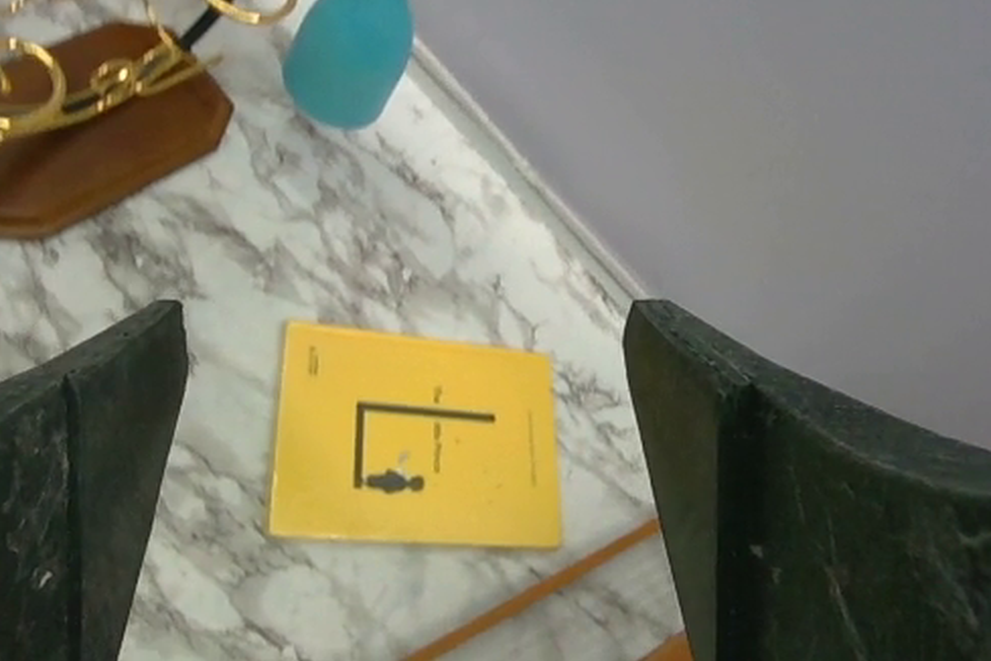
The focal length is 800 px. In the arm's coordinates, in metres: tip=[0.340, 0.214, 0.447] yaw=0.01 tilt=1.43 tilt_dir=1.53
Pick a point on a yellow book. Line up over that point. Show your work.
Yellow book: at (410, 438)
Spot straight below the gripper: (164, 575)
Error right in the image ≈ 0.153 m
Error up in the image ≈ 0.095 m
Image right, in the arm's axes = (cos(yaw), sin(yaw)) = (cos(0.01), sin(0.01)) = (1.000, 0.010)
Image up, in the arm's axes = (-sin(yaw), cos(yaw)) = (-0.010, 1.000)
Move = error right × image right + error up × image up = 0.153 × (1.000, 0.010) + 0.095 × (-0.010, 1.000) = (0.152, 0.097) m
Goal = tip + move = (0.340, 0.214) + (0.152, 0.097) = (0.492, 0.311) m
Length of the move = √(0.152² + 0.097²) = 0.180 m
Lined up to begin with (within 0.02 m)? 0.180 ≥ 0.02, so no
